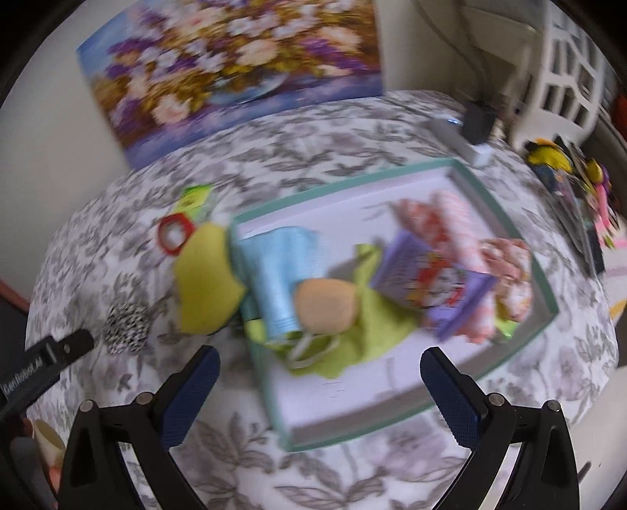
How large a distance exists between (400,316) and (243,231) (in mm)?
188

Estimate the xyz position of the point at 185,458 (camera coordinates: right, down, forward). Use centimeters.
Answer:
(-13.4, 18.4, 16.5)

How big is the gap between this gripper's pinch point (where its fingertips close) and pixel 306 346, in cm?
6.8

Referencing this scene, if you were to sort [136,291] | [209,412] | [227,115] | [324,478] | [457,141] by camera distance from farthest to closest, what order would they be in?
1. [227,115]
2. [457,141]
3. [136,291]
4. [209,412]
5. [324,478]

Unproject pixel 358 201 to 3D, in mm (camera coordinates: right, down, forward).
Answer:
(48, -88, 270)

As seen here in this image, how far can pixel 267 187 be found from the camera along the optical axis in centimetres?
30.3

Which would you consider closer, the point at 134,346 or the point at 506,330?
the point at 506,330

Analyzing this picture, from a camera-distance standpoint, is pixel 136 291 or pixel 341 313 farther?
pixel 136 291

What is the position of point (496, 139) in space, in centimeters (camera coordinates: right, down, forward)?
(35.5, -27.2, 32.1)

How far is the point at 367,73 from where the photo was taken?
359 millimetres

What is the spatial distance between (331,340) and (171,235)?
0.856 ft

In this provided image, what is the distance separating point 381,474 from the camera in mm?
147

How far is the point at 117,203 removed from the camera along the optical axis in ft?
1.21

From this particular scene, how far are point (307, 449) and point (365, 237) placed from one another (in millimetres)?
205

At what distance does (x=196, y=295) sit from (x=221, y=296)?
3.0 centimetres

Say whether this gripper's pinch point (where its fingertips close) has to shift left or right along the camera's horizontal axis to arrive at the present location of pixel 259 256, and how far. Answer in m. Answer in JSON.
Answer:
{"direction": "left", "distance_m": 0.049}

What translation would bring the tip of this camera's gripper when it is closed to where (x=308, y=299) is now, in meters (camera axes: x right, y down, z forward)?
(-0.008, -0.019, 0.056)

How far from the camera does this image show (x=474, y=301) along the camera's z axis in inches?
5.69

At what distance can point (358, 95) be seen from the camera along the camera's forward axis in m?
0.40

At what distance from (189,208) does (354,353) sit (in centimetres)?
26.3

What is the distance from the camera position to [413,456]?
0.15 metres

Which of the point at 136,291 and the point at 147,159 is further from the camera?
the point at 147,159

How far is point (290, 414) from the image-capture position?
0.18m

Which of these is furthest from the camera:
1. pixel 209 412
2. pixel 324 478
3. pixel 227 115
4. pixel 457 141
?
pixel 227 115

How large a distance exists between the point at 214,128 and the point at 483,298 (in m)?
0.53

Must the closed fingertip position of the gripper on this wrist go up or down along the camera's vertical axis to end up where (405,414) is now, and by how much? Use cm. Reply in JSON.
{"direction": "down", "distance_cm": 6.9}

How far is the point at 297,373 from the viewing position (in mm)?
190
